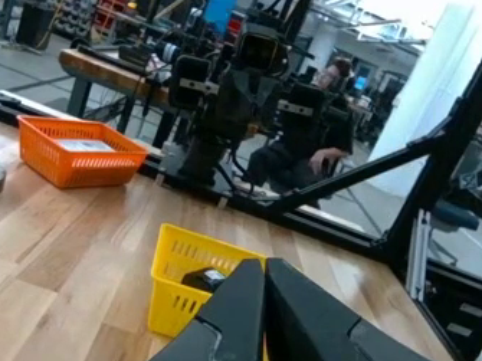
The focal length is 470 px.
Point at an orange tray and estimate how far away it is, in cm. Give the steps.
Location: (71, 168)
Opposite edges: (20, 149), (142, 160)
Size in the image = √((142 - 20)² + (160 - 149)²) = 122 px
Physical size ≈ 16.5 cm
Distance = focal length × physical size / size in the image = 470 × 16.5 / 122 = 63.6 cm
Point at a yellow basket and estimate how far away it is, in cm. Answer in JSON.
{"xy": [189, 250], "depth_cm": 49.1}
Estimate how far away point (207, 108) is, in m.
0.736
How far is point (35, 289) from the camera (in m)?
0.396
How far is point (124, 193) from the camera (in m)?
0.672
